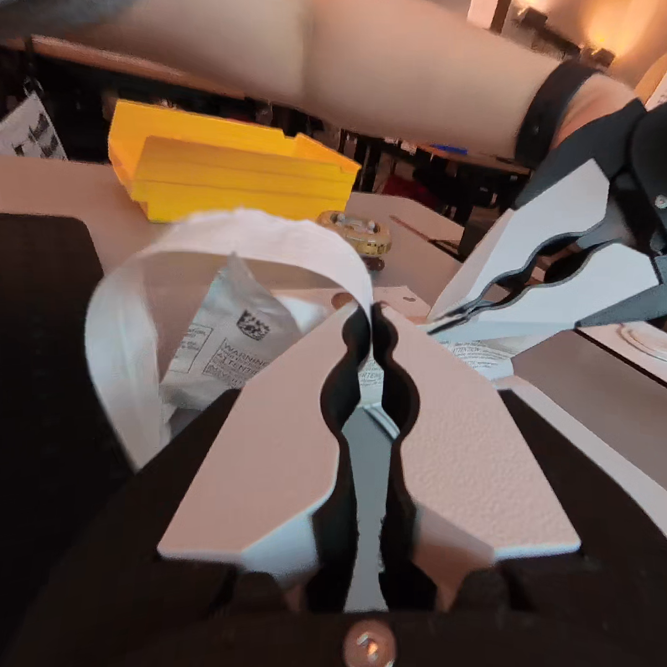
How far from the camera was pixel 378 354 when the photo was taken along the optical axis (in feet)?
0.410

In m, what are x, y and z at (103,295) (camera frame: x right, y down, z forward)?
(-0.067, -0.011, 0.142)

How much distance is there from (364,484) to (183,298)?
0.481 ft

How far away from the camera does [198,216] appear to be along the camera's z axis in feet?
0.442

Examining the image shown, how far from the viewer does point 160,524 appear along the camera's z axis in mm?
71

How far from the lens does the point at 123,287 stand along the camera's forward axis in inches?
5.64

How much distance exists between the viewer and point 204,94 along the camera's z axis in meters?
1.745

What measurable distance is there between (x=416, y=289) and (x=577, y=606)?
0.519 m

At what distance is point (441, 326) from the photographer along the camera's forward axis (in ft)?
0.644

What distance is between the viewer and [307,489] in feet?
0.242

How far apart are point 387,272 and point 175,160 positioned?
0.921ft

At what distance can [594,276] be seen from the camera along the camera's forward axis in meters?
0.183

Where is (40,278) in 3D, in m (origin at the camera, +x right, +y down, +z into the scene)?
(-0.217, -0.041, 0.362)

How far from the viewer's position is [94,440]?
23.6 centimetres

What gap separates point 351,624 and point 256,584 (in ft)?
0.049

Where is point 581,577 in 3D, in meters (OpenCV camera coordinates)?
(0.034, 0.033, 0.057)
